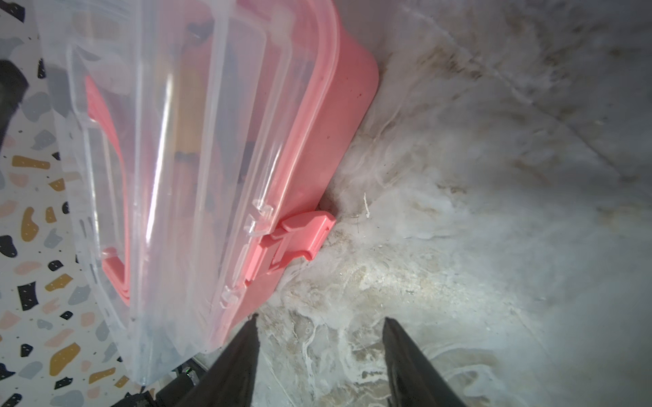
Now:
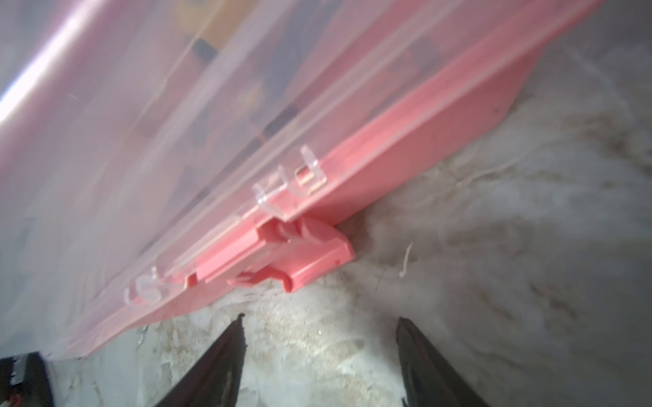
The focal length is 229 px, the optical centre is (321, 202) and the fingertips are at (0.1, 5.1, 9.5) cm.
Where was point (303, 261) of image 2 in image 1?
[310, 237]
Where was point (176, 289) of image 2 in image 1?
[242, 290]
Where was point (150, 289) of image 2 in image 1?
[231, 296]
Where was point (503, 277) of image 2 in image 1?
[421, 188]
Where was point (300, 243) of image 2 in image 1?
[292, 234]
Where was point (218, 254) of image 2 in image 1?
[250, 264]
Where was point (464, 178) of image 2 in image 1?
[375, 135]
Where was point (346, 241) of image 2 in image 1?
[325, 214]
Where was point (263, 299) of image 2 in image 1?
[302, 271]
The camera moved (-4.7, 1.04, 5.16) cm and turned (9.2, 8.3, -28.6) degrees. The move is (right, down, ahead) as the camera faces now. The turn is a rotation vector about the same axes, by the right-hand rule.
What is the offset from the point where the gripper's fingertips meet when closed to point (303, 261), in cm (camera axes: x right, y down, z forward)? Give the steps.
In image 1: (310, 237)
Lens distortion: small
With the camera's turn undone = (310, 237) rotated by (-9.2, -8.3, 28.6) degrees = (251, 257)
Disparity in x = 251 - 303 = -52 px
Pixels from centre = 251 - 321 = -70 px
Depth = (focal length * move right - pixels from centre * move ahead) / disparity = (229 * (-4.7) - (-70) * 5.16) / (-52) = (-1076.3 - (-361.2)) / (-52) = -715.1 / (-52) = 13.8 cm
Right of the camera ≈ -1.1 cm
Down from the camera ≈ 3.3 cm
Offset = (right, down, depth) - fingertips = (-1.1, 3.3, 13.8) - (0.1, 5.1, 9.5) = (-1.2, -1.8, 4.3) cm
Between the fingers? no
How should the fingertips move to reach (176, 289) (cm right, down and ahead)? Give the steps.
In image 1: (242, 290)
Lens distortion: small, but non-square pixels can throw off triangulation
Estimated depth ≈ 9.0 cm
Right of the camera ≈ -5.7 cm
Down from the camera ≈ 3.2 cm
Offset = (right, down, depth) - fingertips = (-5.7, 3.2, 9.0) - (0.1, 5.1, 9.5) = (-5.8, -1.9, -0.5) cm
Between the fingers? no
